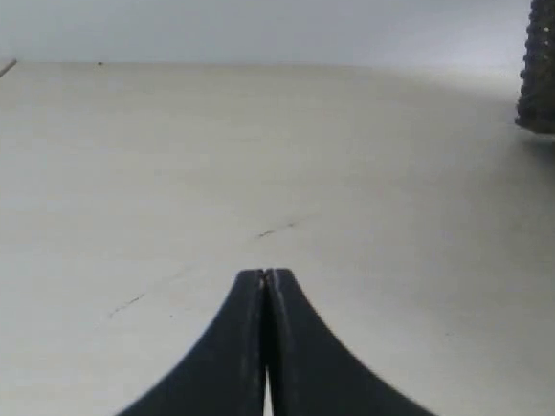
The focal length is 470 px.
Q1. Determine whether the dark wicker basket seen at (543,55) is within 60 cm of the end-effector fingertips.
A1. Yes.

